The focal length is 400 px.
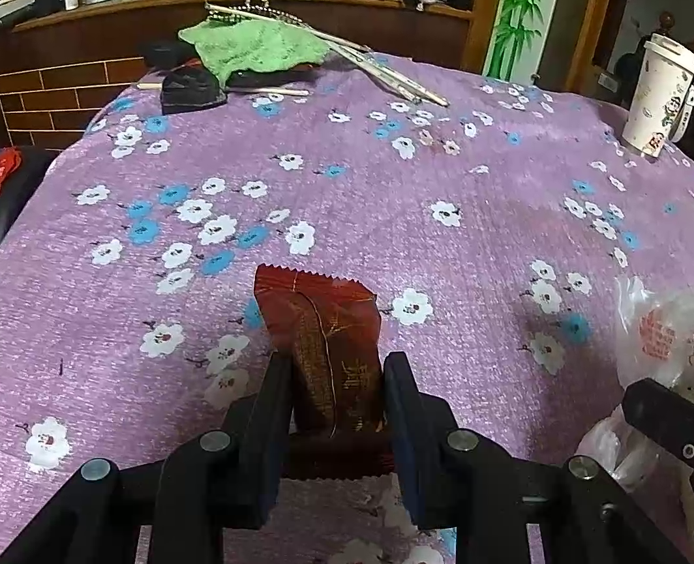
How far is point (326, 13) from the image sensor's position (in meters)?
0.58

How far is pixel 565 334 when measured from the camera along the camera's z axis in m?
0.21

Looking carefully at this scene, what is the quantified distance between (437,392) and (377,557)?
8.1cm

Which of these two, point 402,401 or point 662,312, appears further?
point 662,312

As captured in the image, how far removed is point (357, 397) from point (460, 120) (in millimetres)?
375

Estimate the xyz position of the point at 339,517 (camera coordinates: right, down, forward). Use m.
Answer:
(-0.002, 0.092, 0.137)

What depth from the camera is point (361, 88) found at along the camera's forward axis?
1.400ft

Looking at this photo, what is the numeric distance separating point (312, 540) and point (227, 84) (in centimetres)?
40.6

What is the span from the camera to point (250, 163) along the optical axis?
294 millimetres

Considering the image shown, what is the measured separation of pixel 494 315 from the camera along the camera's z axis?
0.22 metres

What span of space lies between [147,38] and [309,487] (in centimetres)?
75.2

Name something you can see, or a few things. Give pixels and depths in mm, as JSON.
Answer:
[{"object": "green cloth", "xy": [253, 47], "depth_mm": 371}, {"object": "white lidded cup", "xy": [657, 101], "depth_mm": 396}, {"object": "dark red snack wrapper", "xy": [325, 336], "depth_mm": 119}, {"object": "purple flowered tablecloth", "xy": [407, 191], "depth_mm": 288}]

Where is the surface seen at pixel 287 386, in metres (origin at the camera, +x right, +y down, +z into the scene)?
(-0.016, 0.029, 0.106)

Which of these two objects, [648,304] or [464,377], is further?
[464,377]

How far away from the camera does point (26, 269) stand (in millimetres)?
189

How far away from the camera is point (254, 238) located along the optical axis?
0.23 meters

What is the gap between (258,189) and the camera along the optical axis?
0.27 m
